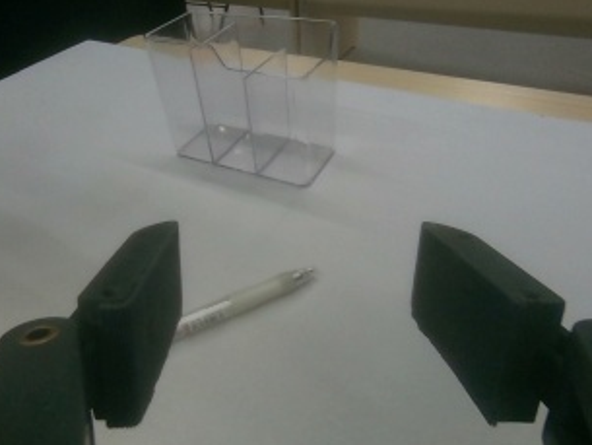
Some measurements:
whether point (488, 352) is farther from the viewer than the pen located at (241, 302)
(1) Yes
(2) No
(2)

